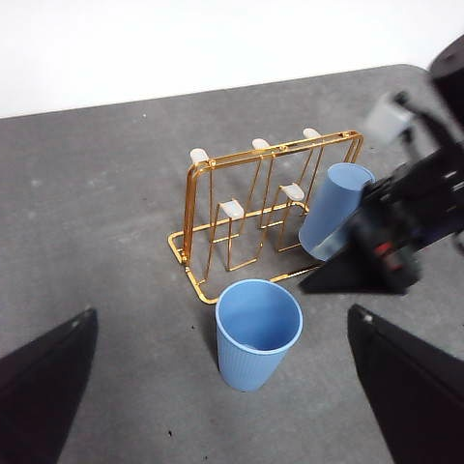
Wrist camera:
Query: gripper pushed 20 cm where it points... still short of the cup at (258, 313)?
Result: yes
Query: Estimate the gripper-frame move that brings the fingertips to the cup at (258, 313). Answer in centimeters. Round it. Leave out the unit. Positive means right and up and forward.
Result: [4, -17, 29]
